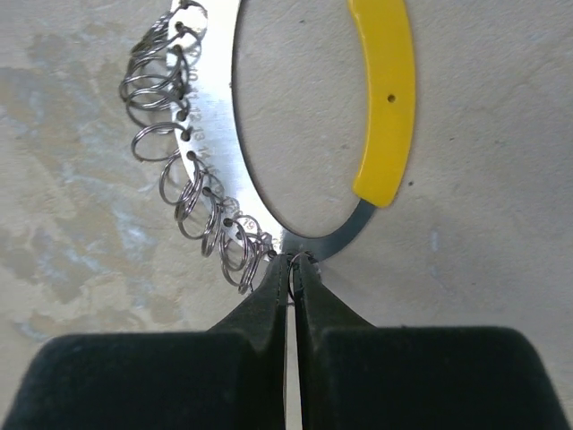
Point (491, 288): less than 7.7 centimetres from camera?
No
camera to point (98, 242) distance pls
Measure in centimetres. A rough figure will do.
17 centimetres
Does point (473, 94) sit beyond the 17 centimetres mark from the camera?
No
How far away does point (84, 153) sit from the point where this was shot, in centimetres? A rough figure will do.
16 centimetres
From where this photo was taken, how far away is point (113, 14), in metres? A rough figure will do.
0.13 metres
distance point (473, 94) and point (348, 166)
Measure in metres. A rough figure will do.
0.05 metres
